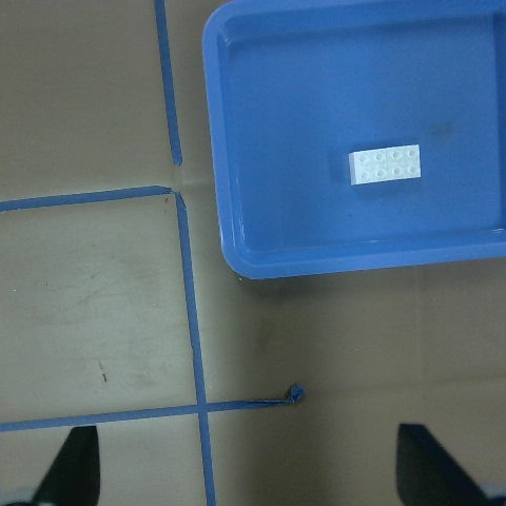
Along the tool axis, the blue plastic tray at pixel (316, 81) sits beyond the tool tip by 36.1 cm.
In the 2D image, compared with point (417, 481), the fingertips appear higher.
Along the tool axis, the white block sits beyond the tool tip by 34.1 cm.
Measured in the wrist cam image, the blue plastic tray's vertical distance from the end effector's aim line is 19.4 cm up.
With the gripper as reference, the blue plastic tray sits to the right.
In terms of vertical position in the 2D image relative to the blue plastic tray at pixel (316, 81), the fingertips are further down.
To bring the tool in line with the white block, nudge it right.
